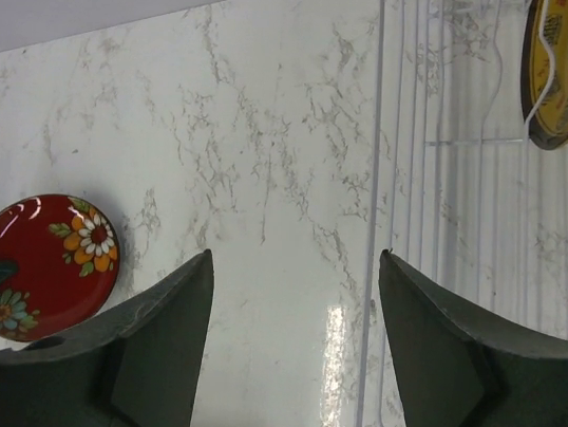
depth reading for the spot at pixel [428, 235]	33.0 cm.
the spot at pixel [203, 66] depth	46.7 cm.
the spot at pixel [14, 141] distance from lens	61.1 cm.
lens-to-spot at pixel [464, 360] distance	7.3 cm.
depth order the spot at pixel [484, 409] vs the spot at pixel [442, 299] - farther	The spot at pixel [442, 299].
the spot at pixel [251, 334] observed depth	38.9 cm.
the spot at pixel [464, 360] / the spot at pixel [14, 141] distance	69.9 cm.
